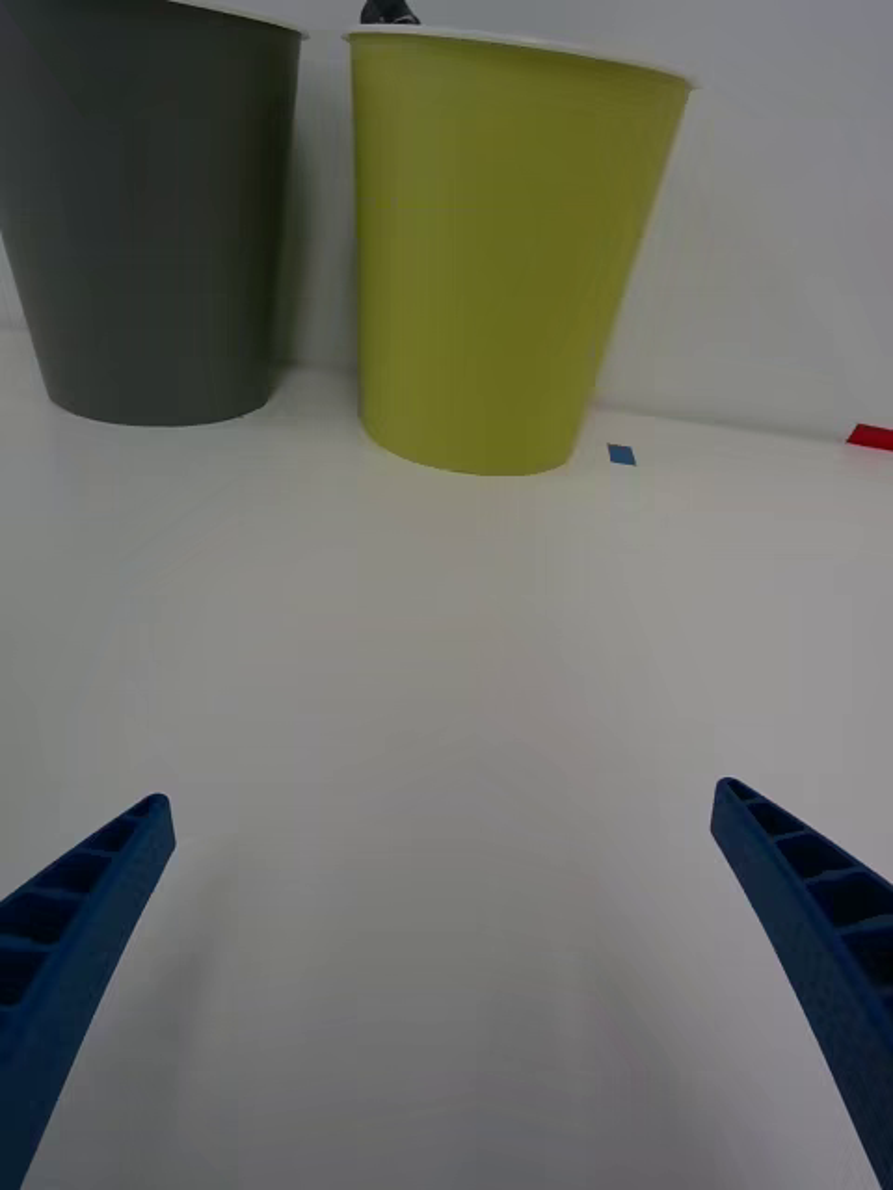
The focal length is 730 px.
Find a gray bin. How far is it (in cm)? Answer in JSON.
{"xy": [159, 224], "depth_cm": 41.2}
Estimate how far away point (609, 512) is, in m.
0.458
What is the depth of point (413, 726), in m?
0.276
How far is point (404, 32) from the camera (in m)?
0.350
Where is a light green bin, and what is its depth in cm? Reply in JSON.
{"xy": [493, 261], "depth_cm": 40.1}
